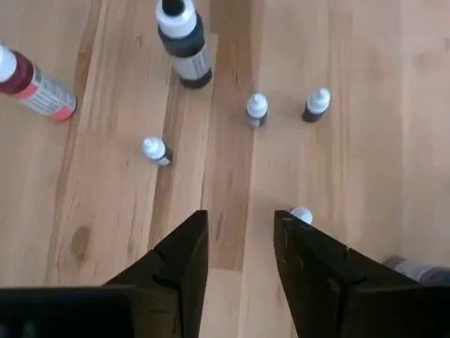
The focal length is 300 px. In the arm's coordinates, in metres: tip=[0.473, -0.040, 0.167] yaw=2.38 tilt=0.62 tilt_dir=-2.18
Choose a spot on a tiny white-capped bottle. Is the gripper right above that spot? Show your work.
Tiny white-capped bottle: at (157, 151)
Going straight down, the gripper lands at: (247, 238)
Error right in the image ≈ -0.073 m
Error up in the image ≈ 0.070 m
Image right, in the arm's axes = (cos(yaw), sin(yaw)) = (cos(2.38), sin(2.38)) = (-0.724, 0.690)
Image up, in the arm's axes = (-sin(yaw), cos(yaw)) = (-0.690, -0.724)
Move = error right × image right + error up × image up = -0.073 × (-0.724, 0.690) + 0.070 × (-0.690, -0.724) = (0.005, -0.101) m
Target = tip + move = (0.473, -0.040) + (0.005, -0.101) = (0.478, -0.141) m
Length of the move = √(0.005² + (-0.101)²) = 0.101 m
Lined up (within 0.02 m)? 0.101 ≥ 0.02, so no
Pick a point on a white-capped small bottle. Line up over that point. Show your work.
White-capped small bottle: at (257, 109)
Going straight down, the gripper lands at: (247, 238)
Error right in the image ≈ 0.011 m
Error up in the image ≈ 0.102 m
Image right, in the arm's axes = (cos(yaw), sin(yaw)) = (cos(2.38), sin(2.38)) = (-0.724, 0.690)
Image up, in the arm's axes = (-sin(yaw), cos(yaw)) = (-0.690, -0.724)
Move = error right × image right + error up × image up = 0.011 × (-0.724, 0.690) + 0.102 × (-0.690, -0.724) = (-0.078, -0.066) m
Target = tip + move = (0.473, -0.040) + (-0.078, -0.066) = (0.395, -0.106) m
Length of the move = √((-0.078)² + (-0.066)²) = 0.102 m
Lined up already (within 0.02 m)? 0.102 ≥ 0.02, so no
